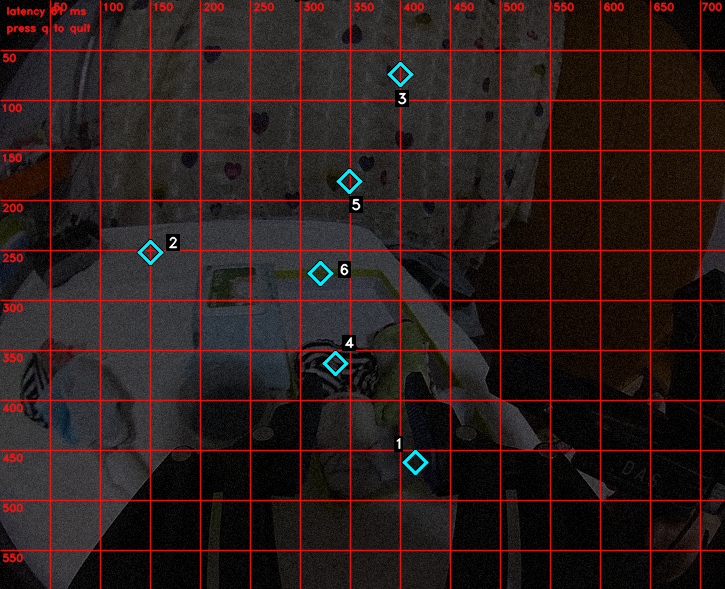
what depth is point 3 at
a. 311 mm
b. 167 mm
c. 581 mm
c.
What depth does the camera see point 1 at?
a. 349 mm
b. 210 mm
b.
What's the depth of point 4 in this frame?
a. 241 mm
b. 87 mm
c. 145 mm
a.
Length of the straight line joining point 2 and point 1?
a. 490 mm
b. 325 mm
a.
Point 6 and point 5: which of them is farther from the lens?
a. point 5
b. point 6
a.
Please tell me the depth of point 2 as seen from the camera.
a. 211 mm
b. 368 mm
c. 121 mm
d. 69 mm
b.
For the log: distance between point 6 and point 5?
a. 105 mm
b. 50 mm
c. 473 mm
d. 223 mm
c.
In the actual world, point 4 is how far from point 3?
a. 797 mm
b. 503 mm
a.
